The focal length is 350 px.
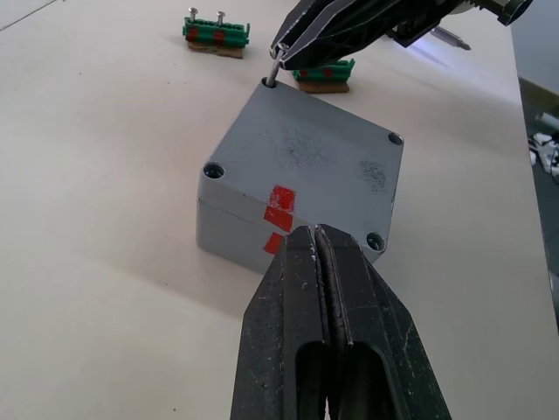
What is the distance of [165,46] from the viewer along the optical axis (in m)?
0.222

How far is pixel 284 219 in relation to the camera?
117 millimetres

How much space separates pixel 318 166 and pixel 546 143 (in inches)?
55.08

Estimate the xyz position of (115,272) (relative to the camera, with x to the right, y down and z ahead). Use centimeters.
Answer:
(-6.4, 2.5, 13.2)

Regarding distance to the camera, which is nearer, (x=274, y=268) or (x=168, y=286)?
(x=274, y=268)

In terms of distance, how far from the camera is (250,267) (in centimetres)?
14.6

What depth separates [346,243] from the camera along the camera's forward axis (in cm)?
7.4

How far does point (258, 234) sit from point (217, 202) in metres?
0.020

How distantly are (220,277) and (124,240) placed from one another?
0.042m

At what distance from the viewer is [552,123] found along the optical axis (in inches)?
50.05

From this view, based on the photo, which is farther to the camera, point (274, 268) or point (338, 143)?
point (338, 143)

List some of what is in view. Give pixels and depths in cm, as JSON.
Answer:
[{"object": "small screw", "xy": [272, 73], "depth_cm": 13.3}]

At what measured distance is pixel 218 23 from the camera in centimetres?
22.4

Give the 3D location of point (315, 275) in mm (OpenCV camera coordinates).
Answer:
(7, 13, 65)

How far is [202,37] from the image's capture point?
225 millimetres

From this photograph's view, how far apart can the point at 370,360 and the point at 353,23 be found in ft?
0.396

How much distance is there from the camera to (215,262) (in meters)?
0.145
